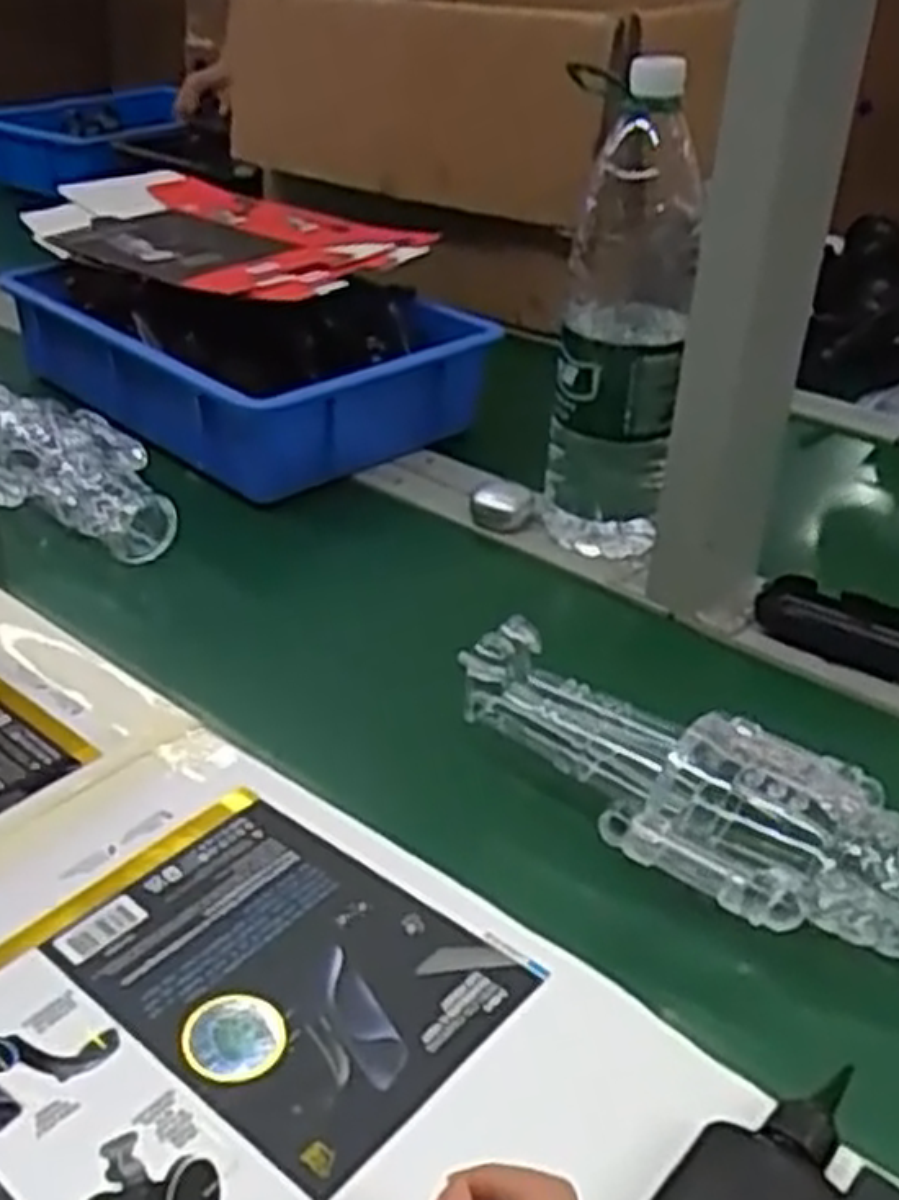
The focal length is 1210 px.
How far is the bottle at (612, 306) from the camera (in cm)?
82.3
